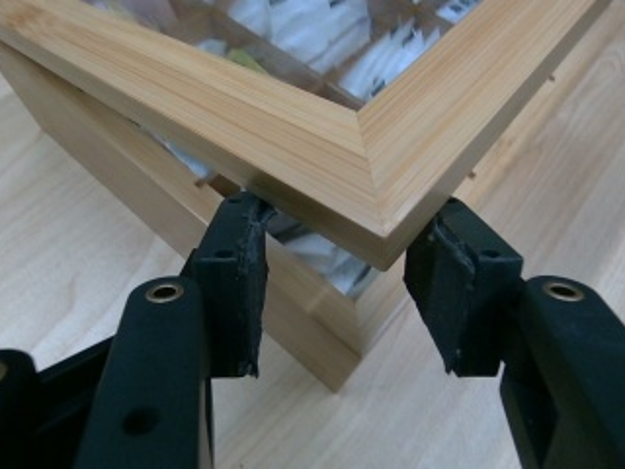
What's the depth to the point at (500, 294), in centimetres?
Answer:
7.8 cm
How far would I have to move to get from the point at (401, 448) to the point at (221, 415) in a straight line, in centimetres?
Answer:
7.8 cm
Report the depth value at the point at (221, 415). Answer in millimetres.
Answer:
181 mm
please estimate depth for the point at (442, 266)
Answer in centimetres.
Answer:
8.8 cm
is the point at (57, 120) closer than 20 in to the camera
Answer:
yes
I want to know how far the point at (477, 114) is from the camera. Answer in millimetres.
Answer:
97 mm
